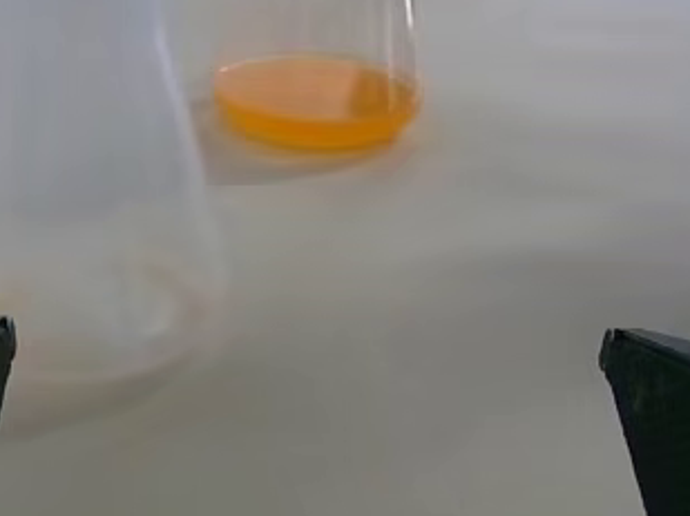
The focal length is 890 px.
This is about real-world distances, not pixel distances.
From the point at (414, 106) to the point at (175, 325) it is 18.2 centimetres.
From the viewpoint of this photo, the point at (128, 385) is 24.9 centimetres away.
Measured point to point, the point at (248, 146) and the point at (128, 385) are 19.1 centimetres apart.
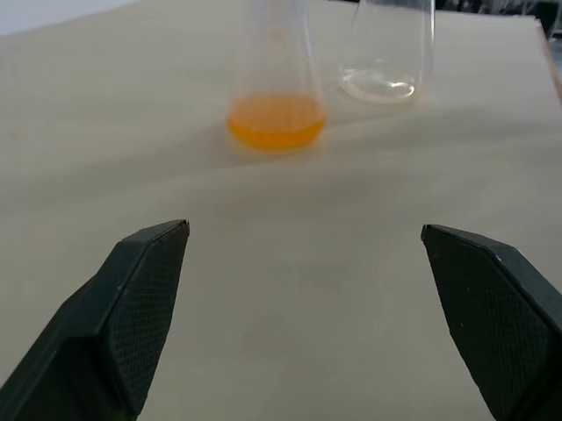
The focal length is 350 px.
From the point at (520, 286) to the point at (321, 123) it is 22.8 centimetres.
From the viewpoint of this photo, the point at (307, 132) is 26.2 centimetres away.
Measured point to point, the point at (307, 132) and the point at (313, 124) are 1.1 centimetres apart.
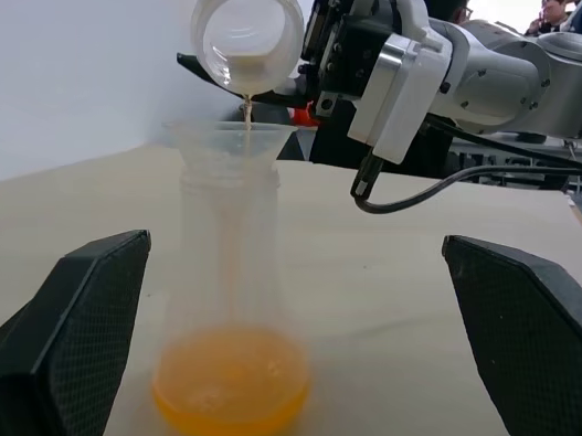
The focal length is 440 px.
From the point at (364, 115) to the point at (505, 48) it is 11.0 centimetres.
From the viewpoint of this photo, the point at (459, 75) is 22.6 centimetres away.
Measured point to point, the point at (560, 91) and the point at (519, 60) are 3.2 centimetres apart.
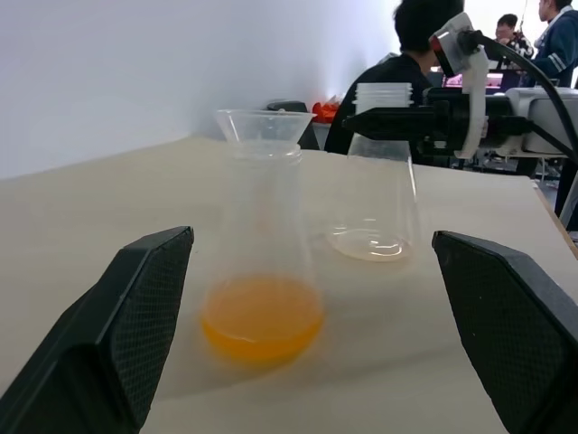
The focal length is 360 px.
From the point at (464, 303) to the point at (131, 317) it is 7.1 centimetres.
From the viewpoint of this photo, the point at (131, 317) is 6.3 centimetres away.
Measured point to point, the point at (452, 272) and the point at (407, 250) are 31.6 centimetres apart.
